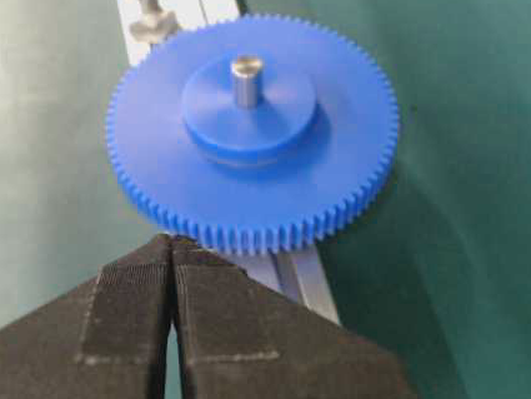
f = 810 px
How much jaw opening does the gear require (meters)? Leave out the unit. -> 0.115
Can you tell how far the gear is from the camera (meters)? Leave out the unit. -> 0.307
